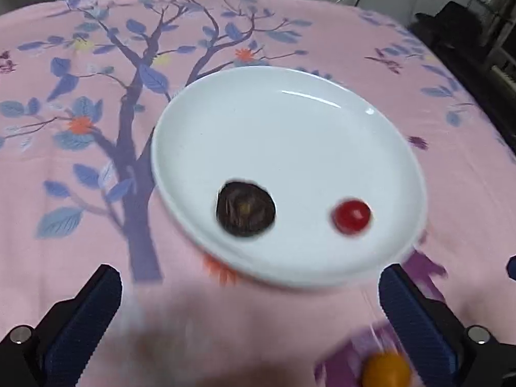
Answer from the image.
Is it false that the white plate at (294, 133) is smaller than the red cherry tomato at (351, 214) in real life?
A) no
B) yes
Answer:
B
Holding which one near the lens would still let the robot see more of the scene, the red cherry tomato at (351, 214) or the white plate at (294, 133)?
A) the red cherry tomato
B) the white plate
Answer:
A
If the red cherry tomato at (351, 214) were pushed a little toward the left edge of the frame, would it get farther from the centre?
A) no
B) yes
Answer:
A
